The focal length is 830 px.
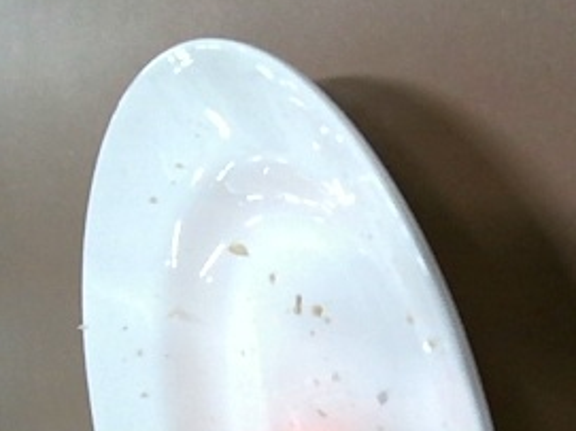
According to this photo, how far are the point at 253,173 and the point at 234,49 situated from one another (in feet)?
0.175

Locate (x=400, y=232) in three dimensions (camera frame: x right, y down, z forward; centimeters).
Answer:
(2.1, 0.3, 15.5)

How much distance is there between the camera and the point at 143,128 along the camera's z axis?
0.268m

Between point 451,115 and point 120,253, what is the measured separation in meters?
0.155

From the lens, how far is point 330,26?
0.752ft

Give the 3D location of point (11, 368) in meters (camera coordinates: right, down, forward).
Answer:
(-0.186, 0.106, 0.608)

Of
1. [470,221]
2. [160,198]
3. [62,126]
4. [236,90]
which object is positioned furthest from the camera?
[62,126]

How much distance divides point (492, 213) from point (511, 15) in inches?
1.71

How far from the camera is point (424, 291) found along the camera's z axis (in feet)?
0.493

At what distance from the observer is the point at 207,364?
30.8cm

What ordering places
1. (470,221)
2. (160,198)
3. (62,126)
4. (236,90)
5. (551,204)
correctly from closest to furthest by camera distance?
(551,204)
(470,221)
(236,90)
(160,198)
(62,126)

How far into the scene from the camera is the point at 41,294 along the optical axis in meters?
0.520

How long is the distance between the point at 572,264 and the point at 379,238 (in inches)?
1.72

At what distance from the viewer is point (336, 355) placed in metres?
0.233

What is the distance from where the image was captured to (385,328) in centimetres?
21.0

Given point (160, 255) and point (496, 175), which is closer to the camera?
point (496, 175)

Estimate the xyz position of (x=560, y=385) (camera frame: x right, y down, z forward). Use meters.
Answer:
(0.058, 0.036, 0.168)

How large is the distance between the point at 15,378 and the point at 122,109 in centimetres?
39.0

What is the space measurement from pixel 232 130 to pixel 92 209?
0.275ft

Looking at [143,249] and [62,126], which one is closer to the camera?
[143,249]

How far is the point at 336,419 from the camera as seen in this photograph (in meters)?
0.238

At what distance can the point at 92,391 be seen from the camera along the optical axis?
1.082 ft

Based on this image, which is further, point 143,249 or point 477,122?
point 143,249
